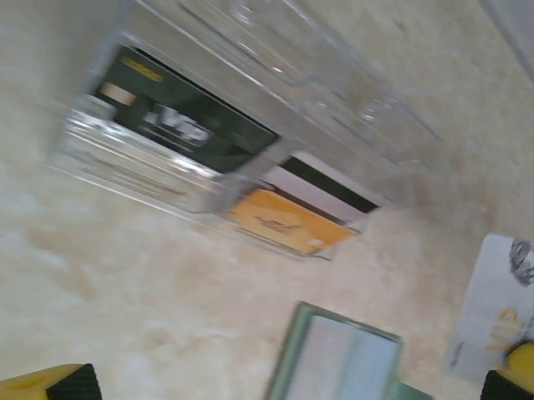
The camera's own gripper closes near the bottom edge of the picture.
From the hand's current position, the whitish card seen at 528,310 is to the right.
Projected onto the approach axis, the distance from the fingertips to the black card seen at 184,124 comes to 14.0 cm.
Relative to my fingers, the black card seen at 184,124 is on my left.
In the pointing direction, the distance still to close between the jaws and the whitish card seen at 528,310 is 8.7 cm.
The fingertips would draw even with the orange card seen at 289,220 after a forward move of 18.5 cm.
